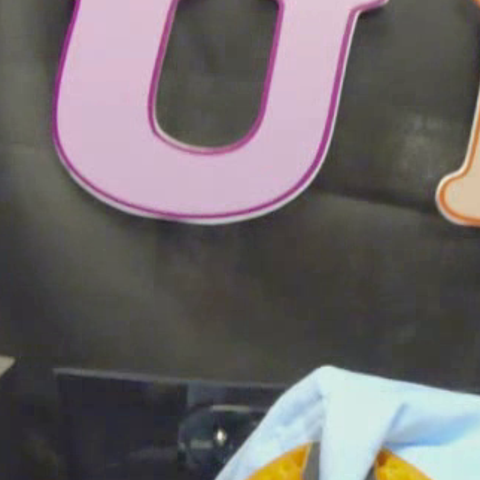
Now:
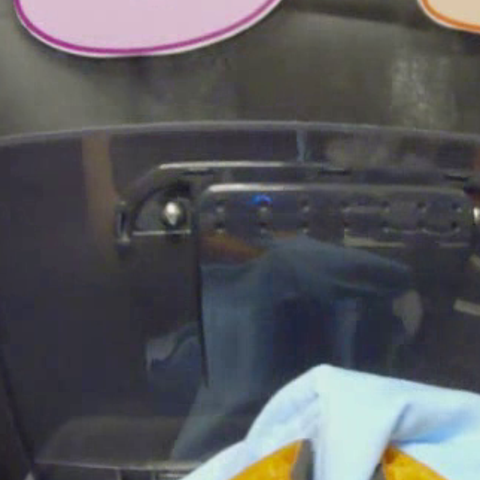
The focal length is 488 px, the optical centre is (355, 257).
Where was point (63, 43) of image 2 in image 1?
[101, 192]
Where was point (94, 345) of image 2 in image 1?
out of view
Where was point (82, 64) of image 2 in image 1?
[119, 215]
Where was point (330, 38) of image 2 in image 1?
[349, 220]
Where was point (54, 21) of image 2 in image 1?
[92, 167]
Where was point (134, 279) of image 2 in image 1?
[188, 477]
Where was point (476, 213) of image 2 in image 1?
hidden
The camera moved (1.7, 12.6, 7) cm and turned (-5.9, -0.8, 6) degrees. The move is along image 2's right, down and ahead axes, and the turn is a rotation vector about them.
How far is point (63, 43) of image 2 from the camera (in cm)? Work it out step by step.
In image 1: (101, 192)
Lens distortion: too large to triangulate
Depth ~ 32.5 cm
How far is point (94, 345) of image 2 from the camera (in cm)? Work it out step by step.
In image 1: out of view, so can't triangulate
Depth ~ 20.9 cm
